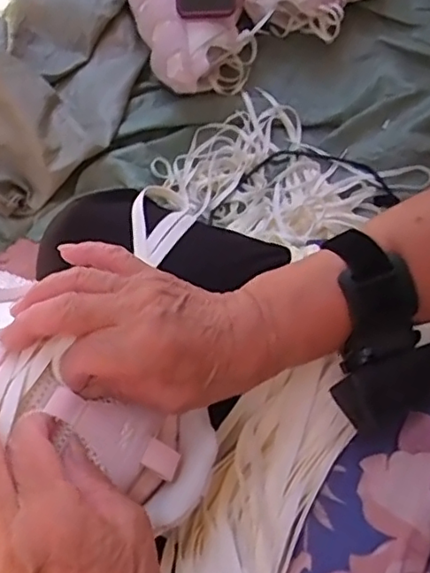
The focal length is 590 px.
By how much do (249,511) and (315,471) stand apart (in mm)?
45

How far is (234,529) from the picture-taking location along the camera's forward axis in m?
0.363

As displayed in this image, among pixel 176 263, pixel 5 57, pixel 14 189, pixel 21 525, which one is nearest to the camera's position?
pixel 21 525

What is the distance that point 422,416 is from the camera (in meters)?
0.337

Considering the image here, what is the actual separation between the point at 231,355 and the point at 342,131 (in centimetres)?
63.6

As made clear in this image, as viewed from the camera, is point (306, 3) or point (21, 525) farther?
point (306, 3)

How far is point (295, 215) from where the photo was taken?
2.578 ft

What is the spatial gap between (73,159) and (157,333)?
541 mm

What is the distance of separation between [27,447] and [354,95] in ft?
2.666

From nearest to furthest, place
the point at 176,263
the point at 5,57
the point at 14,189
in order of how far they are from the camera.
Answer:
the point at 176,263 < the point at 5,57 < the point at 14,189

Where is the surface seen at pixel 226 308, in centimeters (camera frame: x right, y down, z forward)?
(0.6, 1.1, 32.1)

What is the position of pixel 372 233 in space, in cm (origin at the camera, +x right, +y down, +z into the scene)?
(8.6, -3.0, 32.9)

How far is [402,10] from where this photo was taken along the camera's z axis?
3.097 ft

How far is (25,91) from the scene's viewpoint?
2.401 feet

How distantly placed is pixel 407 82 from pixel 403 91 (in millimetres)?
14

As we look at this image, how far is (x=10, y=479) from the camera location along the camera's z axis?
0.274 metres

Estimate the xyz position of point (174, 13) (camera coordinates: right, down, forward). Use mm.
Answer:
(-55, -375, 785)

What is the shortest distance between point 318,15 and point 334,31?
35 millimetres

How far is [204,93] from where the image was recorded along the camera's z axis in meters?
0.886

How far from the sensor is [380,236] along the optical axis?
1.054 feet

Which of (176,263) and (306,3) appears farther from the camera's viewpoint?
(306,3)

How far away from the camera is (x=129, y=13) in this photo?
2.870 feet

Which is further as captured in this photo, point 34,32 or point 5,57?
point 34,32
